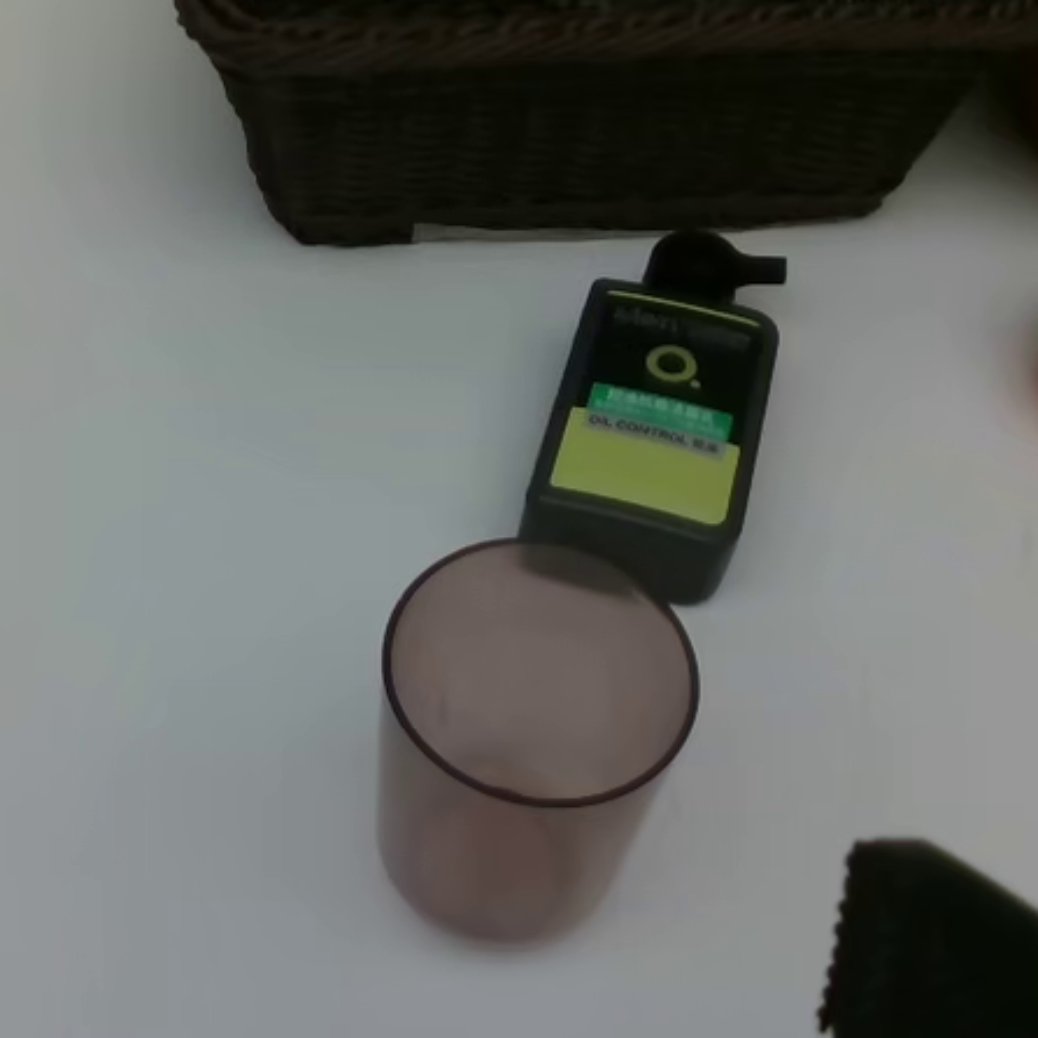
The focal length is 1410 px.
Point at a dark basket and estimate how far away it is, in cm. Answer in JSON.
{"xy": [596, 112], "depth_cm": 48.4}
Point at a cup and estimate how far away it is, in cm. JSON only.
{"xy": [531, 734], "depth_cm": 38.0}
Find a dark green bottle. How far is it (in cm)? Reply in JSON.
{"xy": [655, 434], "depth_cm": 43.4}
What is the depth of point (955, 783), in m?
0.408
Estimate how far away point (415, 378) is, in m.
0.498
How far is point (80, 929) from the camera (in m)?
0.378
